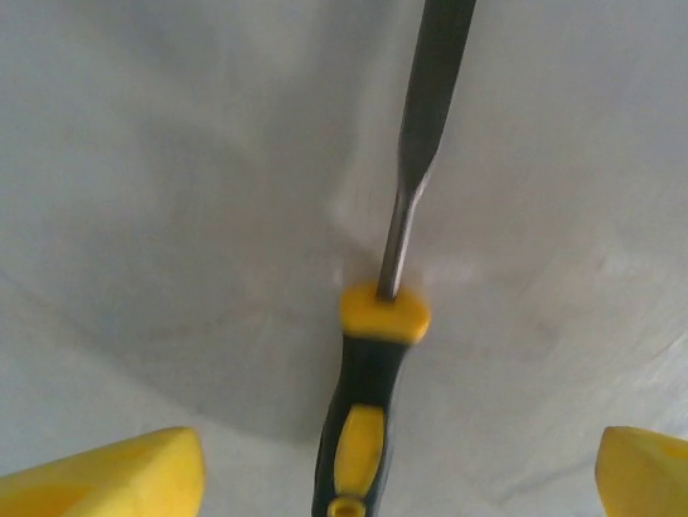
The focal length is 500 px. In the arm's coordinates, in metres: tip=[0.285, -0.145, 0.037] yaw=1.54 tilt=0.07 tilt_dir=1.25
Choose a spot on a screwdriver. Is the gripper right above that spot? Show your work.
Screwdriver: at (373, 405)
Spot straight below the gripper: (397, 427)
Offset right in the picture ≈ -0.004 m
Offset up in the picture ≈ 0.006 m
Picture right, in the arm's axes = (cos(yaw), sin(yaw)) = (cos(1.54), sin(1.54)) = (0.031, 1.000)
Picture up, in the arm's axes = (-sin(yaw), cos(yaw)) = (-1.000, 0.031)
Move = offset right * picture right + offset up * picture up = -0.004 * (0.031, 1.000) + 0.006 * (-1.000, 0.031) = (-0.006, -0.004) m
Goal = tip + move = (0.285, -0.145) + (-0.006, -0.004) = (0.279, -0.149) m
Distance to move = sqrt((-0.006)^2 + (-0.004)^2) = 0.007 m
Lined up (within 0.02 m)? 0.007 < 0.02, so yes
